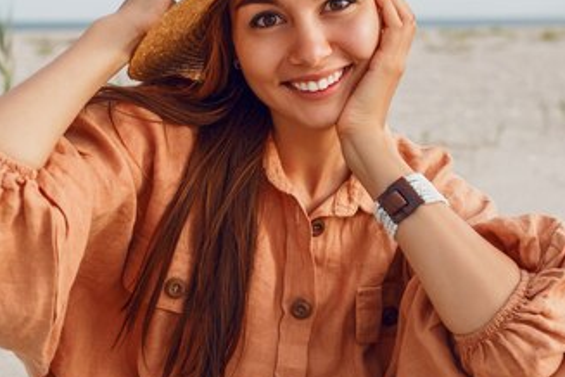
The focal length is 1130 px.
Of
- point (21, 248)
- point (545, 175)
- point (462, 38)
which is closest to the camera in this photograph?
point (21, 248)

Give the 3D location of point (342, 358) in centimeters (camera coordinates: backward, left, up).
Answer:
(-202, -11, -30)

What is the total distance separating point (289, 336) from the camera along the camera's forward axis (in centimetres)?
197

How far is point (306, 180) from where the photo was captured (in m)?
2.09

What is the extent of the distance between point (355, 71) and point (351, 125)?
123mm

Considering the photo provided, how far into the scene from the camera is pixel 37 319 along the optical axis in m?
1.71

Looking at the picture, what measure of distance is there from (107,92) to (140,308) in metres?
0.39

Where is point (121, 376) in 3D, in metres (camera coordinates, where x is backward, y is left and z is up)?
(-2.01, 0.29, -0.34)

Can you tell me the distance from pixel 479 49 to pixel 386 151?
17.3m

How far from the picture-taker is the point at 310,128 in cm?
205

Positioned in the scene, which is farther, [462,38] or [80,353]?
[462,38]

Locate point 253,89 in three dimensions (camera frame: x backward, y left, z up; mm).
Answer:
(-2040, 53, 180)

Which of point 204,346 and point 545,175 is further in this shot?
point 545,175

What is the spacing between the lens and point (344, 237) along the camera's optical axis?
2033mm

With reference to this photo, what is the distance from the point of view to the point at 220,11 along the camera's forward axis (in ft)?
6.55

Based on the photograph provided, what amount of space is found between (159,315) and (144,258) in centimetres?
11

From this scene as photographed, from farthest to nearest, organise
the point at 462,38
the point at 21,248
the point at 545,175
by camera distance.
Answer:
the point at 462,38
the point at 545,175
the point at 21,248

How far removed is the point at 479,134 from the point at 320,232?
605cm

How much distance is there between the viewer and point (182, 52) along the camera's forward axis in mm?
2048

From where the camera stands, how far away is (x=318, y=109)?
1960 mm

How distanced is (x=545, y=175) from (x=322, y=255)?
178 inches

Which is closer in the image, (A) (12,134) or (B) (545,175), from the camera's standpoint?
(A) (12,134)

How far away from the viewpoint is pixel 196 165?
2.01 meters
